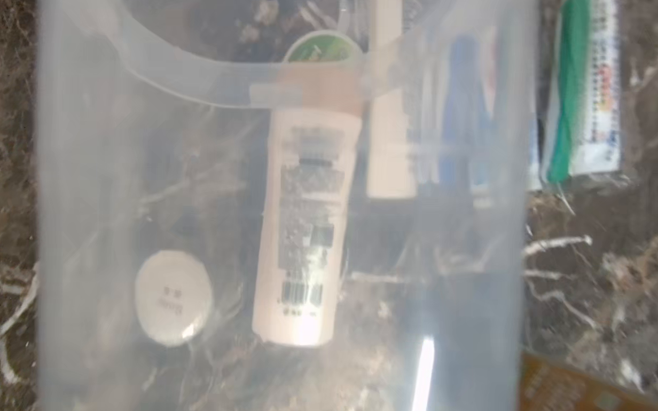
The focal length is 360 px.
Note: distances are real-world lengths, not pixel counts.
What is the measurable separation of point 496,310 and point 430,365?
0.152 ft

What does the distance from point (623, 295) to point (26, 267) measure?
323 mm

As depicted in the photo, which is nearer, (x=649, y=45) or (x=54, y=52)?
(x=54, y=52)

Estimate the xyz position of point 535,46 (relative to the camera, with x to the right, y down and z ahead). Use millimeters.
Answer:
(106, -77, 224)

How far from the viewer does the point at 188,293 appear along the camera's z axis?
0.566 feet

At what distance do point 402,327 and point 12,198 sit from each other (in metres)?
0.214

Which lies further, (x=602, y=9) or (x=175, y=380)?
(x=602, y=9)

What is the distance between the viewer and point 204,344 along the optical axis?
0.175 m

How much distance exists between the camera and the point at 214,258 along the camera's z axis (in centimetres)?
17.6

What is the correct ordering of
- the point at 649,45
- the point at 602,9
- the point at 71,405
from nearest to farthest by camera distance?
1. the point at 71,405
2. the point at 602,9
3. the point at 649,45

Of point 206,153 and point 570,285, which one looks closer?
point 206,153

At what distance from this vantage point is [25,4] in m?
0.165

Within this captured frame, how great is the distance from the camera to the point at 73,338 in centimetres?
16.0

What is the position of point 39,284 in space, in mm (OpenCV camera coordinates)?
(-148, 37, 157)

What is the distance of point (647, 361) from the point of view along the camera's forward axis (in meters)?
0.231

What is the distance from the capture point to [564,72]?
21.5cm

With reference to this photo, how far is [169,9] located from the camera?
0.182m

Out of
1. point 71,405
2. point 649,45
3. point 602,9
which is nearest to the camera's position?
point 71,405

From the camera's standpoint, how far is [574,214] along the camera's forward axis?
226 mm

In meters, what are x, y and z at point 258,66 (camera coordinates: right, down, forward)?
(-0.038, -0.067, 0.190)

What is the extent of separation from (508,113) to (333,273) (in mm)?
127

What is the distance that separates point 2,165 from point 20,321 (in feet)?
0.246

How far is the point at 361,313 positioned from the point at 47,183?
17.5 centimetres
